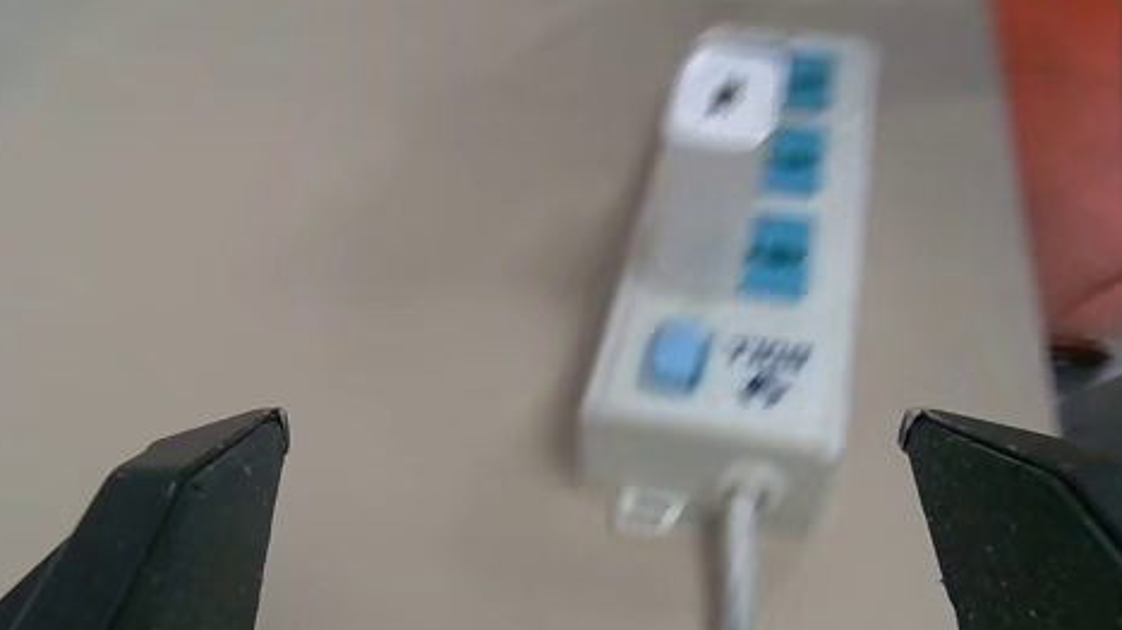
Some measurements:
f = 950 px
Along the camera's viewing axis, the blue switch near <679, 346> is 211 millimeters out.
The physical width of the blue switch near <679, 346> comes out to 13 millimeters.
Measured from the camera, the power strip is 208 millimeters away.
